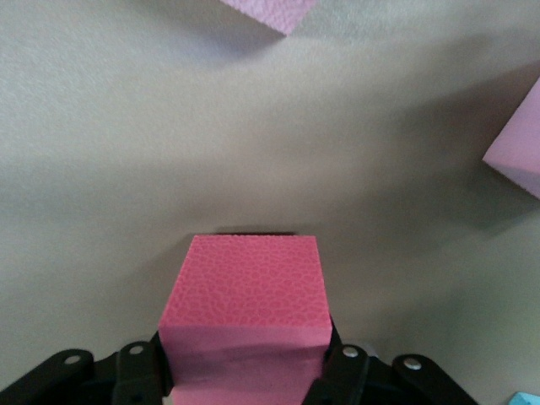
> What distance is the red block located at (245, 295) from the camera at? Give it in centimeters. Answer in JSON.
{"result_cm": 12.7}
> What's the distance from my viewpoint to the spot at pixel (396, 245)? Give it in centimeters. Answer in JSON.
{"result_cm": 19.0}
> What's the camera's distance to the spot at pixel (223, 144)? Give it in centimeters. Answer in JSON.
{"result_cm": 16.1}
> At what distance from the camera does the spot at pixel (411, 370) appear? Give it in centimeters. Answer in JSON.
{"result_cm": 10.2}
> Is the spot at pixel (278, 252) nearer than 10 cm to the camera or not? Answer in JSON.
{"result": false}
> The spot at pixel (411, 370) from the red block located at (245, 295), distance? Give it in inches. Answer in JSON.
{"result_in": 2.4}
